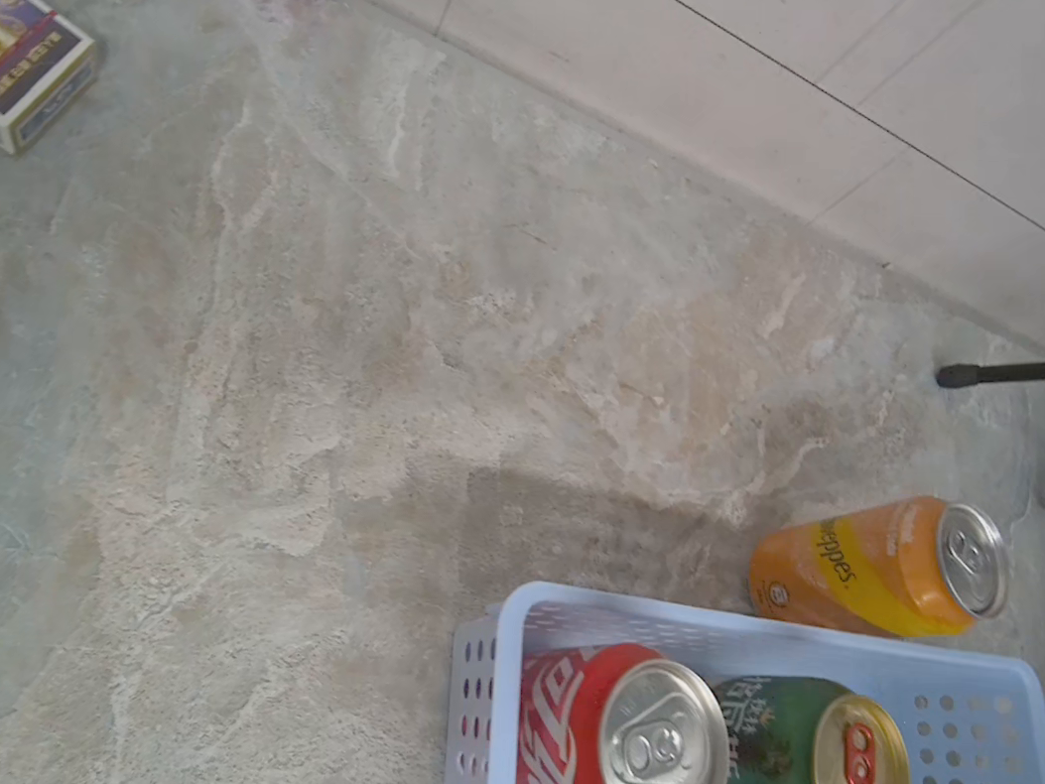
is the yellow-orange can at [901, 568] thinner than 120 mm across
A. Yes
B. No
A
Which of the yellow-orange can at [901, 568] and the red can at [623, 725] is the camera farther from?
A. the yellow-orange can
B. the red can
A
